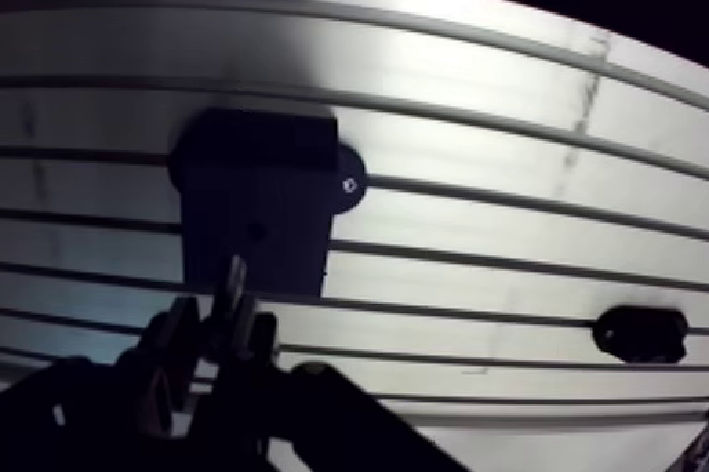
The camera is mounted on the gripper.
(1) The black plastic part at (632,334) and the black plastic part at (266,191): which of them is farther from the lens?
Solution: I think the black plastic part at (632,334).
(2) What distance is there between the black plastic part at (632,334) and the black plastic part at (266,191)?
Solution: The distance is about 321 millimeters.
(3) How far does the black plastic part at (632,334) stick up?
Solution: I'd say 35 millimeters.
